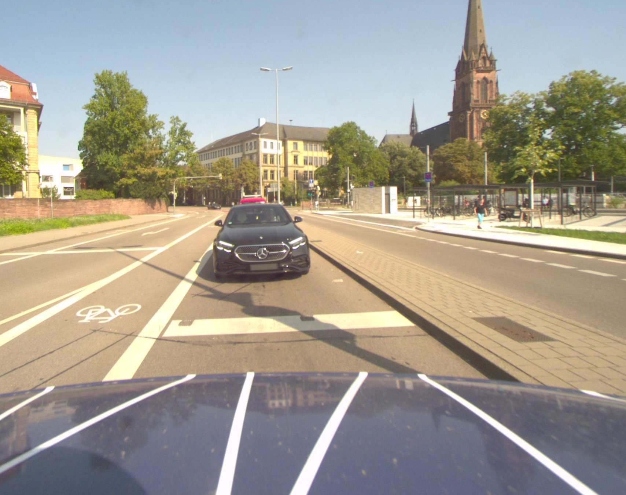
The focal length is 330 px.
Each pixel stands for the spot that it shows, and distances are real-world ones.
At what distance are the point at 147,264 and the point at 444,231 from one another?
1331cm

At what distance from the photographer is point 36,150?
38.2 metres

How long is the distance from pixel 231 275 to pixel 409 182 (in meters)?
82.9

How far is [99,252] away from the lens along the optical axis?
11.2m

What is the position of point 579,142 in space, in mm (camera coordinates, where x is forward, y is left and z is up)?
(56633, -38579, 16135)

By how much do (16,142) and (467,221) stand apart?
43.3 m

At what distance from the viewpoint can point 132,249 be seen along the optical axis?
11.9 meters

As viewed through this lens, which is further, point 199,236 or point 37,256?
point 199,236

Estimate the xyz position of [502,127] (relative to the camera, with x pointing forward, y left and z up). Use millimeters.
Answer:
(68203, -34429, 22880)

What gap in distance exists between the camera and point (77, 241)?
48.2 feet

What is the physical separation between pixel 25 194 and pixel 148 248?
3916 cm

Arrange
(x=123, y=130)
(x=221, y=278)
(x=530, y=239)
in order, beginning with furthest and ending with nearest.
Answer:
(x=123, y=130), (x=530, y=239), (x=221, y=278)

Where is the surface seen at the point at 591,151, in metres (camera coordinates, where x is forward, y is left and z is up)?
(55.03, -38.86, 14.26)

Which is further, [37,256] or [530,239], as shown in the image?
[530,239]

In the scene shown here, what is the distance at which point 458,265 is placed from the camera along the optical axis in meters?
8.74

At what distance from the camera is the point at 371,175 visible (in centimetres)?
8135

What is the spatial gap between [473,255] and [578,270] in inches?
88.5

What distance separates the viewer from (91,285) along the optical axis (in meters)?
6.62

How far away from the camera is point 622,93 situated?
51864 millimetres

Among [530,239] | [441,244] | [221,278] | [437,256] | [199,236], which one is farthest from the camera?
[199,236]

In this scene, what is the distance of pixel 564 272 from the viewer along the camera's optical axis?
821 cm

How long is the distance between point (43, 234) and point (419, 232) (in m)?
20.2

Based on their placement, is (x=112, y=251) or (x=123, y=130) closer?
(x=112, y=251)
